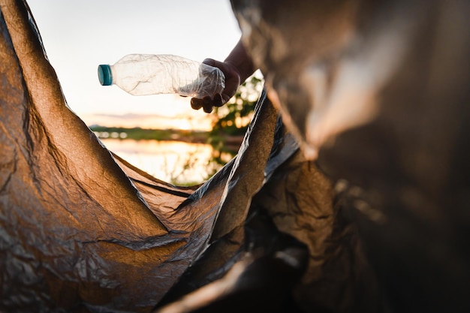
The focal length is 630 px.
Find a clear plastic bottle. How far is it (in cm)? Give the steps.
Location: (162, 75)
Edges: (97, 70), (224, 81)
Span in pixels = √((224 - 97)² + (81 - 70)²) = 127 px
Physical span ≈ 20.5 cm
Distance = focal length × physical span / span in pixels = 630 × 20.5 / 127 = 101.7 cm
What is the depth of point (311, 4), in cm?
70.3
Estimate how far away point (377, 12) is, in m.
0.685
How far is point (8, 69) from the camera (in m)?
0.828
